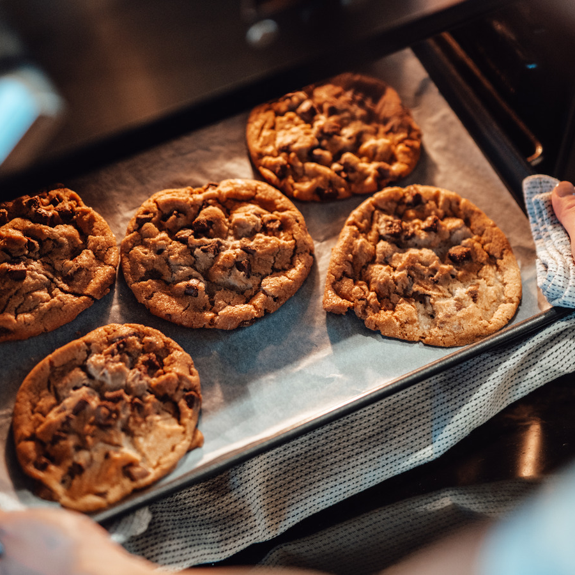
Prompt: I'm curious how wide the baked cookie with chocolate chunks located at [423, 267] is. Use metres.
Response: Roughly 0.114 m.

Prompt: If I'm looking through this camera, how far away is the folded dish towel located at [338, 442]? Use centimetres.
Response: The depth is 48.8 cm.

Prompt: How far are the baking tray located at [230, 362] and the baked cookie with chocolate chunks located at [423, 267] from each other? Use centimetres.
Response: It's about 13.0 cm.

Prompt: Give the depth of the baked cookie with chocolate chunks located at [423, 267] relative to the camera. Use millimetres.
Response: The camera is 532 mm from the baked cookie with chocolate chunks located at [423, 267].

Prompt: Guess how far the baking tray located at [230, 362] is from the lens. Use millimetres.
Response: That's 497 mm.

